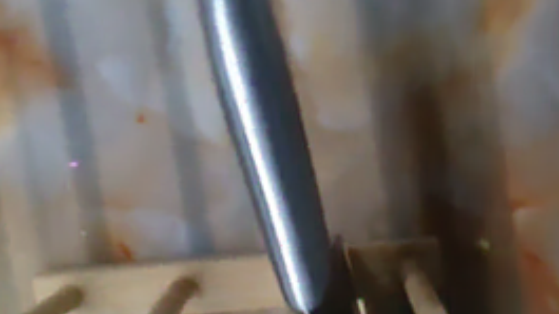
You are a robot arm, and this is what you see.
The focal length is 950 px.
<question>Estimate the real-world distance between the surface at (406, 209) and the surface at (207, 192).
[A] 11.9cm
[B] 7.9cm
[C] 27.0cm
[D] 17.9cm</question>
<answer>[B] 7.9cm</answer>
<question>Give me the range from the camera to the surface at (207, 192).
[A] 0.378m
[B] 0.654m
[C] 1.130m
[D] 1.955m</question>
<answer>[A] 0.378m</answer>
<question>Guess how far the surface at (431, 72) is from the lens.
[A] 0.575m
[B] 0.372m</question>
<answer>[B] 0.372m</answer>
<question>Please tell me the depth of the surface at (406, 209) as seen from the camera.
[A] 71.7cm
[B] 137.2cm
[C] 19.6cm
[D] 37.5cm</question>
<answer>[D] 37.5cm</answer>
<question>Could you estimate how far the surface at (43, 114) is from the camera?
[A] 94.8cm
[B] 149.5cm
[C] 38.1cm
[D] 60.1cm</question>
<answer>[C] 38.1cm</answer>
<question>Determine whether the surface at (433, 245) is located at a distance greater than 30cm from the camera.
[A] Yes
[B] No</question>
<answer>[A] Yes</answer>
